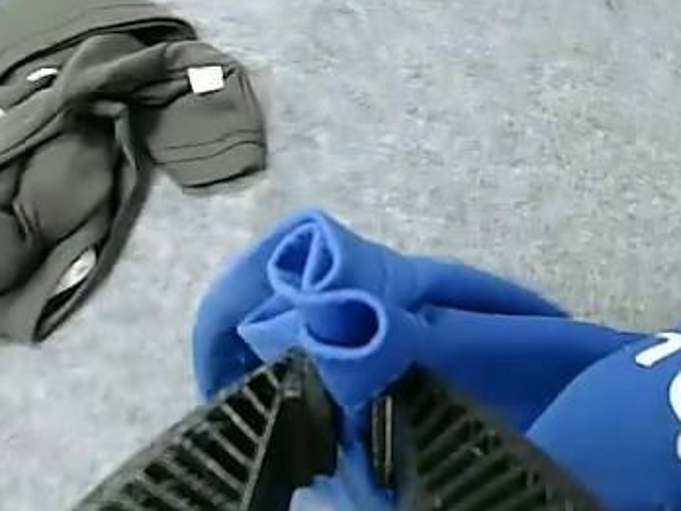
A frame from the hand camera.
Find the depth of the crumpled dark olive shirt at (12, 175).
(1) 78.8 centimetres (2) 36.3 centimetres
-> 2
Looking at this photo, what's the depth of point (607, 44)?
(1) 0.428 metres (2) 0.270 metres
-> 1
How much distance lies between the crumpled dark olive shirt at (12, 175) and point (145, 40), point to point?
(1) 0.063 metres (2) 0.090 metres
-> 2
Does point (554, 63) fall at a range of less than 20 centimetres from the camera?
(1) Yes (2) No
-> 2
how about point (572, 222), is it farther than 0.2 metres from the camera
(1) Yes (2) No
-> 1
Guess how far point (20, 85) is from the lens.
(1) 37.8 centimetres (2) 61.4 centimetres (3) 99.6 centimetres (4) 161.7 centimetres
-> 1
